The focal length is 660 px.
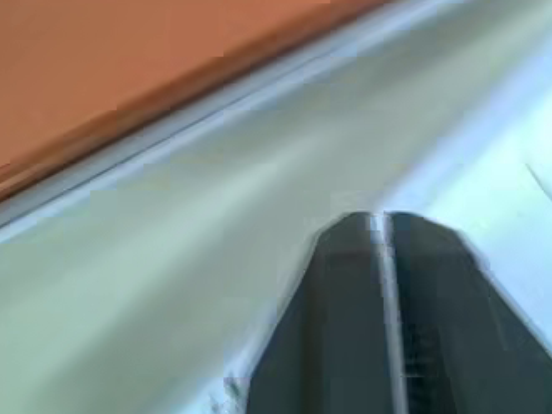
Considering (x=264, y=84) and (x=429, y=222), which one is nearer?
(x=429, y=222)

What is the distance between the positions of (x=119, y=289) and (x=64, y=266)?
0.47 inches

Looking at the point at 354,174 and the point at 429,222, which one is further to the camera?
the point at 354,174

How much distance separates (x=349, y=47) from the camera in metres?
0.148

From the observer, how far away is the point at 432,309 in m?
0.070

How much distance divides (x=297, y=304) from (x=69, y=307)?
7.6cm

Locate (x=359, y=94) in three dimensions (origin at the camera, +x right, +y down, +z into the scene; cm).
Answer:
(2.0, -2.7, 15.3)

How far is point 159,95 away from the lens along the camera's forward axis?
0.136 meters

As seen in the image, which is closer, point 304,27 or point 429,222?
point 429,222

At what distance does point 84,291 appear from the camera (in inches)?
5.44

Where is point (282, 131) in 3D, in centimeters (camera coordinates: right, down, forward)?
(0.2, -1.7, 14.8)

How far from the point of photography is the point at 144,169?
0.456 feet

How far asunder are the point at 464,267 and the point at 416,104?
3.48 inches

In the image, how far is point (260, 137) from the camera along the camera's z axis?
0.147 m

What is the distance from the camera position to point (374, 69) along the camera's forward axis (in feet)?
0.507

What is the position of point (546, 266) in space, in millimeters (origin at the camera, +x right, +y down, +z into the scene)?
(67, 15, 159)

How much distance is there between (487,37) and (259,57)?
6.2 centimetres

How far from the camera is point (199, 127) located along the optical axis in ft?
0.464

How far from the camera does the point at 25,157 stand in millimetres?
129

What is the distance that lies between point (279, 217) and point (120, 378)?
0.048 m

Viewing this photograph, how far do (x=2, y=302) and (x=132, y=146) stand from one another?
0.040 meters
